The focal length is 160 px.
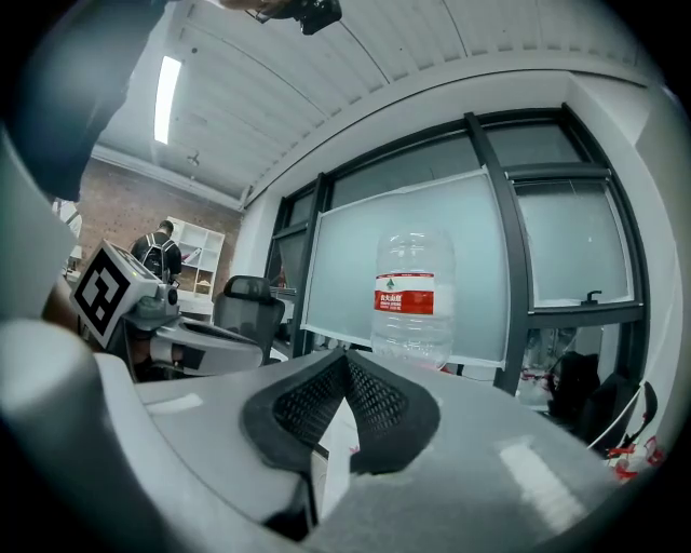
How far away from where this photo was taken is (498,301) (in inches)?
26.72

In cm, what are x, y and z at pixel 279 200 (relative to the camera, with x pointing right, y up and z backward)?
(-103.8, 109.4, -229.9)

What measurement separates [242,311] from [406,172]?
5.587ft

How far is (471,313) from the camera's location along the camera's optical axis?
76.0 cm

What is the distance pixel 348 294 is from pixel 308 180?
160.5 centimetres

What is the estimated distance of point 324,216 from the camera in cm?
170.3

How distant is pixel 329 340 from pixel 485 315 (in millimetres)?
1197

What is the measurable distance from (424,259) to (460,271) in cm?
65.1

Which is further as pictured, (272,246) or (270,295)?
(272,246)

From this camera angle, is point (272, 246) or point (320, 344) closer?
point (320, 344)

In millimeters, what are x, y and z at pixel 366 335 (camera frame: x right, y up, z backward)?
(146, -467, -1138)

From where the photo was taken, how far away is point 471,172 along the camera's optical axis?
2.753ft

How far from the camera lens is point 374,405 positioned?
0.223 ft

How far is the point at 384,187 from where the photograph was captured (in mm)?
1360

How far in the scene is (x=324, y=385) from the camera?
7.7 cm

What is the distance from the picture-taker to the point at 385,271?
1.419 feet

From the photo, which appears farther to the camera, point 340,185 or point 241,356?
point 340,185

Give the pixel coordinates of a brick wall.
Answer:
(140,196)
